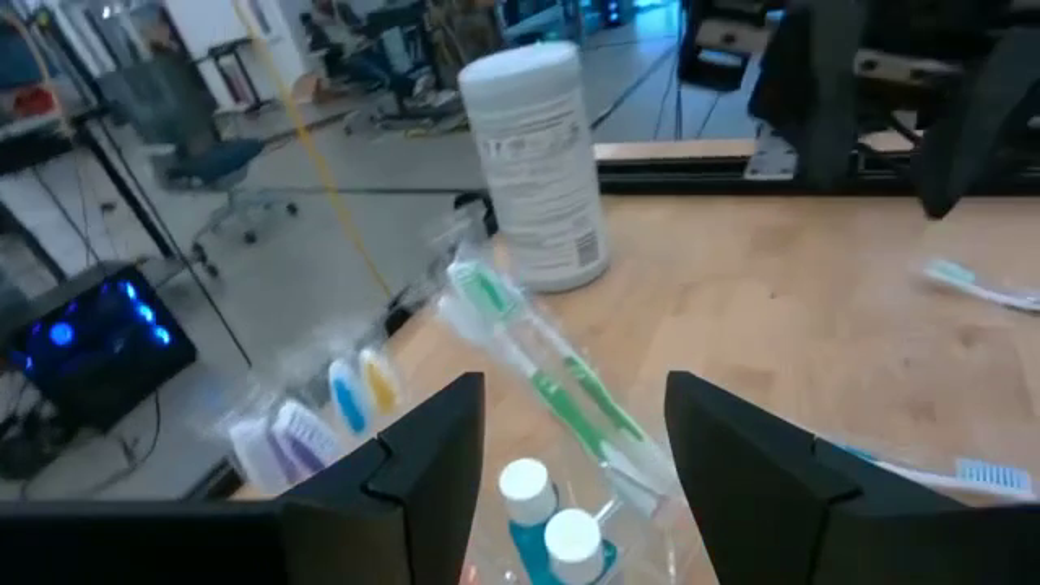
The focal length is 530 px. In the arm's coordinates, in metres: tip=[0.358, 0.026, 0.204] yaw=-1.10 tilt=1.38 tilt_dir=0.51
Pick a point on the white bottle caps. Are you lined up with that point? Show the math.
White bottle caps: pixel (545, 512)
Spot straight below the gripper: below the image
Error right in the image ≈ -0.025 m
Error up in the image ≈ 0.067 m
Image right, in the arm's axes = (cos(yaw), sin(yaw)) = (cos(-1.10), sin(-1.10)) = (0.454, -0.891)
Image up, in the arm's axes = (-sin(yaw), cos(yaw)) = (0.891, 0.454)
Move = error right * image right + error up * image up = -0.025 * (0.454, -0.891) + 0.067 * (0.891, 0.454) = (0.048, 0.053) m
Target = tip + move = (0.358, 0.026) + (0.048, 0.053) = (0.406, 0.079) m
Length of the move = sqrt(0.048^2 + 0.053^2) = 0.072 m
Lined up (within 0.02 m)? 0.072 >= 0.02, so no
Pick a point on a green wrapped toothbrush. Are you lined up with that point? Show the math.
Green wrapped toothbrush: pixel (553, 366)
Spot straight below the gripper: below the image
Error right in the image ≈ -0.013 m
Error up in the image ≈ 0.118 m
Image right, in the arm's axes = (cos(yaw), sin(yaw)) = (cos(-1.10), sin(-1.10)) = (0.454, -0.891)
Image up, in the arm's axes = (-sin(yaw), cos(yaw)) = (0.891, 0.454)
Move = error right * image right + error up * image up = -0.013 * (0.454, -0.891) + 0.118 * (0.891, 0.454) = (0.099, 0.065) m
Target = tip + move = (0.358, 0.026) + (0.099, 0.065) = (0.457, 0.091) m
Length of the move = sqrt(0.099^2 + 0.065^2) = 0.118 m
Lined up (within 0.02 m)? 0.118 >= 0.02, so no
